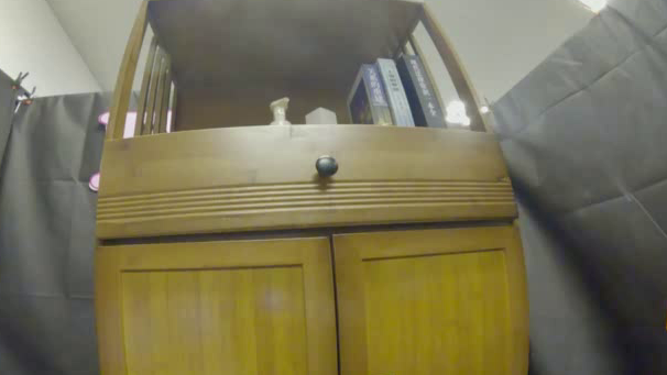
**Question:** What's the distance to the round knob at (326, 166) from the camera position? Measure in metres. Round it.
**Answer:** about 0.37 metres

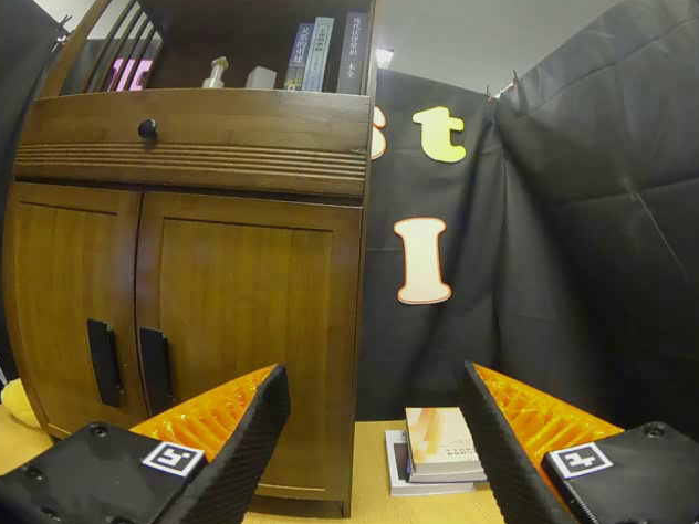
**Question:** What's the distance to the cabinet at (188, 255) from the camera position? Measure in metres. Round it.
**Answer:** about 0.40 metres

